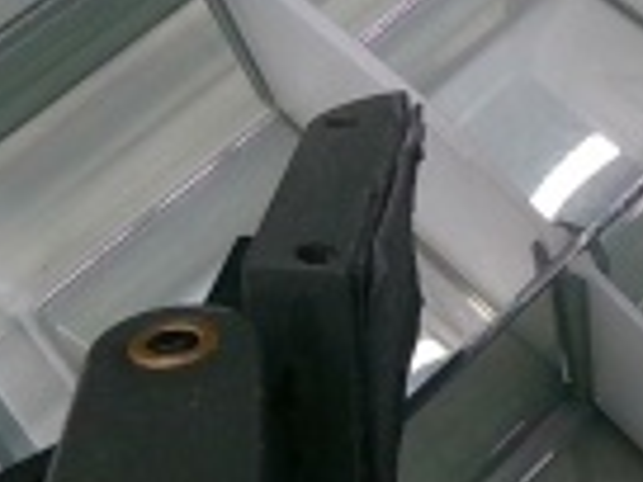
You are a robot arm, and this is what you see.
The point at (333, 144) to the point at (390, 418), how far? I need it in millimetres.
The distance is about 23 mm.
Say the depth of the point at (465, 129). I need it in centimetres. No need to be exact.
Close to 15 cm.
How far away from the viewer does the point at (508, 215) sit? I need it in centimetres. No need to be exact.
I'd say 10 cm.
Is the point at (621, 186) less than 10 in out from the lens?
yes
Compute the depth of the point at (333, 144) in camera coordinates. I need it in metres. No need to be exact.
The point at (333, 144) sits about 0.08 m away.
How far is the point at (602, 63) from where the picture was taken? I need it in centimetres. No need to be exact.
That's 15 cm.
